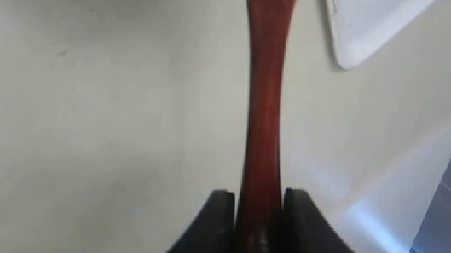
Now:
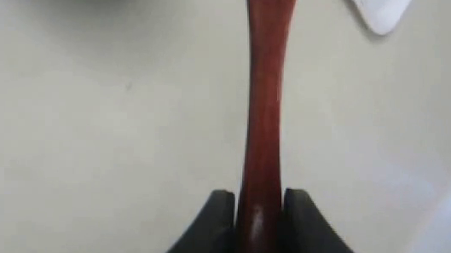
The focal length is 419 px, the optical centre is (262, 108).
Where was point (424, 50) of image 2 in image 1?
[375, 90]
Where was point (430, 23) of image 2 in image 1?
[390, 67]
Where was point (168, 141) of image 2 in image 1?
[89, 119]
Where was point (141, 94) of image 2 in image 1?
[75, 65]
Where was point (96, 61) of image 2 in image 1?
[33, 19]
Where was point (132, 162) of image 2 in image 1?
[41, 131]
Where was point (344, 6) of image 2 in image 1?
[321, 32]
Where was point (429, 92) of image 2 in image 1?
[362, 126]
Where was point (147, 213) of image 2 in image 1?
[41, 183]
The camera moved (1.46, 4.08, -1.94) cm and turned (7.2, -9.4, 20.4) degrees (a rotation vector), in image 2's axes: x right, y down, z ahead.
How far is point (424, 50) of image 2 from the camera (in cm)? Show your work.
In image 1: (375, 90)
Lens distortion: small
With the camera's turn undone = (375, 90) rotated by (-7.2, 9.4, -20.4) degrees = (446, 89)
Parallax in y = 89 - 50 = 39 px
Pixels from centre = 89 - 108 = -19 px
Depth = (focal length * move down - pixels from centre * move ahead) / parallax = (419 * 4.08 - (-19) * (-1.94)) / 39 = (1709.52 - 36.86) / 39 = 1672.66 / 39 = 42.9 cm
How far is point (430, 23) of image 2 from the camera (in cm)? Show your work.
In image 1: (390, 67)
Lens distortion: small
With the camera's turn undone = (390, 67) rotated by (-7.2, 9.4, -20.4) degrees = (452, 61)
Parallax in y = 61 - 23 = 38 px
Pixels from centre = 61 - 108 = -47 px
Depth = (focal length * move down - pixels from centre * move ahead) / parallax = (419 * 4.08 - (-47) * (-1.94)) / 38 = (1709.52 - 91.18) / 38 = 1618.34 / 38 = 42.6 cm
